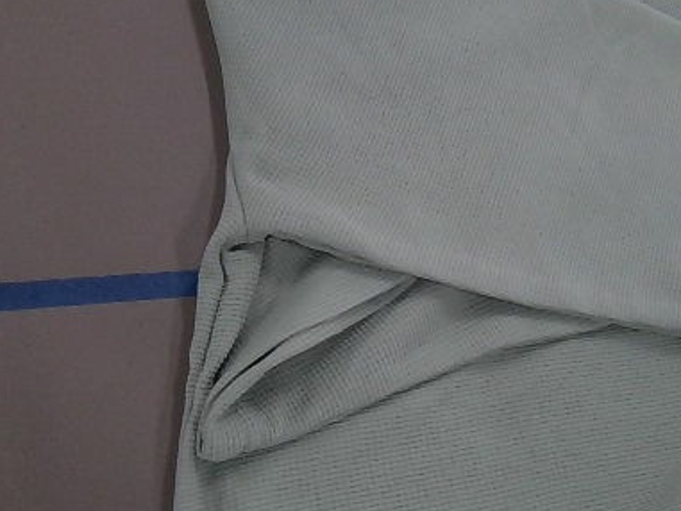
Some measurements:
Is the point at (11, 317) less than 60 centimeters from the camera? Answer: yes
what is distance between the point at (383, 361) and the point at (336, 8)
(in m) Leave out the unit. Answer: 0.16
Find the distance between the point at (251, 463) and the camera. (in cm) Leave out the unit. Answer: 28
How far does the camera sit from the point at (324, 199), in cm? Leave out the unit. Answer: 32
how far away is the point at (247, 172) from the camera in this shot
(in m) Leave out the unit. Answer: 0.32
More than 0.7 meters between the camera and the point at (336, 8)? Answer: no
